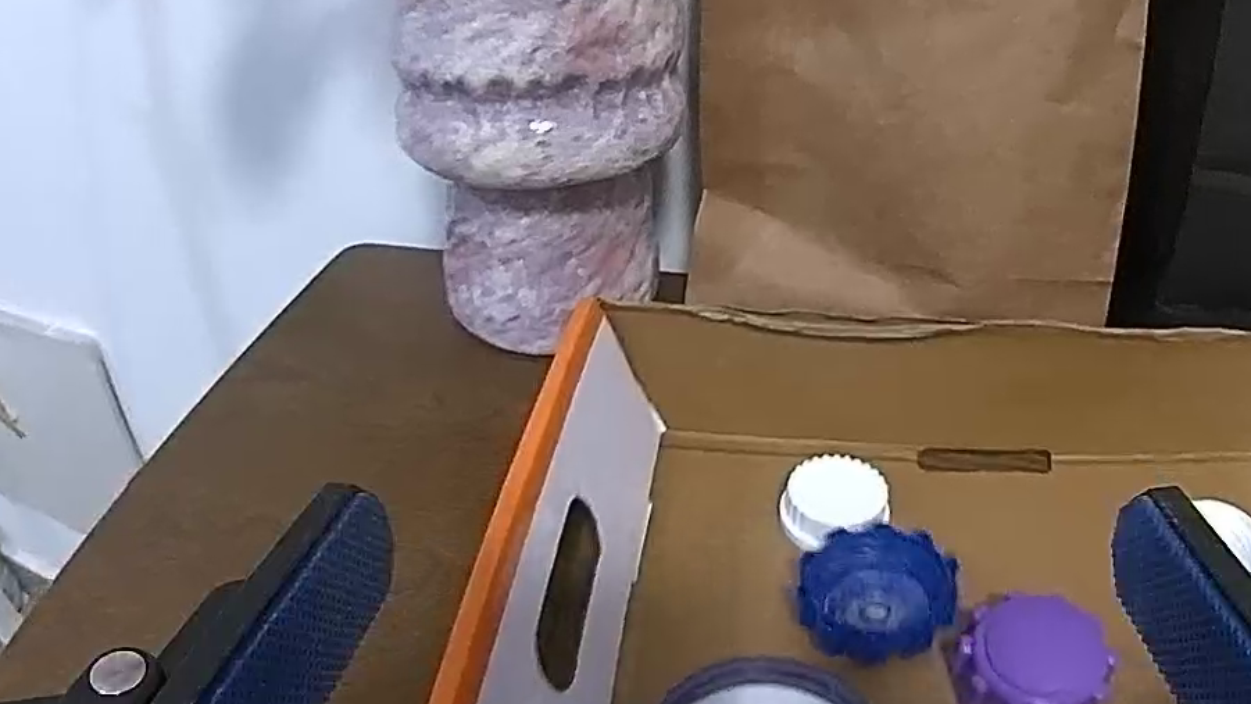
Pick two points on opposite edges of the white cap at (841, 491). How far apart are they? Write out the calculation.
Physical span ≈ 4.1 cm
Edges: (780, 516), (883, 476)
Apparent span = √((883 − 780)² + (516 − 476)²) = 110 px
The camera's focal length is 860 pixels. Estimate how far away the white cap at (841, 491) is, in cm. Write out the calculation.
Distance = focal length × physical span ÷ apparent span = 860 × 4.1 ÷ 110 = 32.1 cm
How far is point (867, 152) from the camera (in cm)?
37.6
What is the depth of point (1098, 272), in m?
0.38
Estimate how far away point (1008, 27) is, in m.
0.34
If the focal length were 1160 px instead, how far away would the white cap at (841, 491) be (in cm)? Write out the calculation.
Distance = focal length × physical span ÷ apparent span = 1160 × 4.1 ÷ 110 = 43.2 cm
